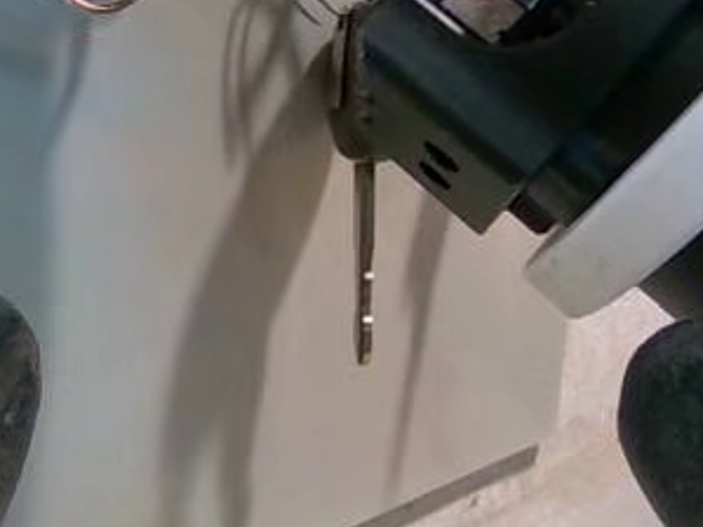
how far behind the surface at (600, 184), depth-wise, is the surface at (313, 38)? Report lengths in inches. In this image, the surface at (313, 38) is behind the surface at (600, 184) by roughly 4.2 in.
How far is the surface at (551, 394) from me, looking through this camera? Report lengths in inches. The z-distance from the camera to the surface at (551, 394) is 13.6 in.
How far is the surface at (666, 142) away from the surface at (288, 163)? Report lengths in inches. A straight line from the surface at (666, 142) to the surface at (288, 163) would be 4.9 in long.
